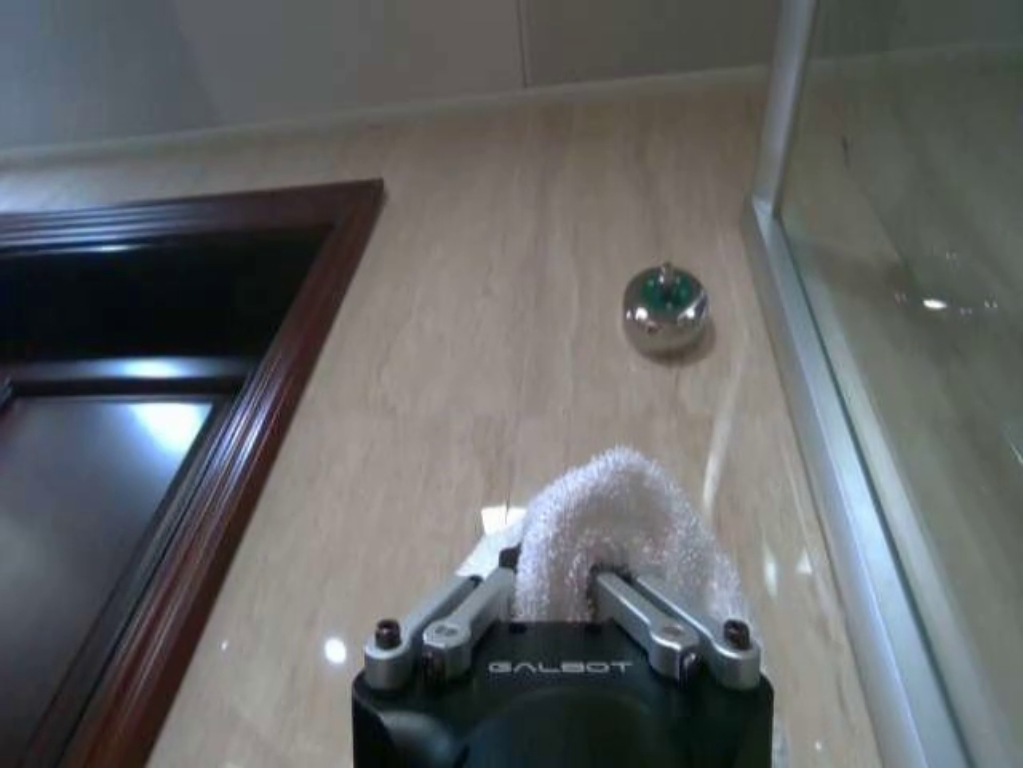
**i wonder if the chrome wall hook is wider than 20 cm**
no

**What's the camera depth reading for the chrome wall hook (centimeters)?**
51.9

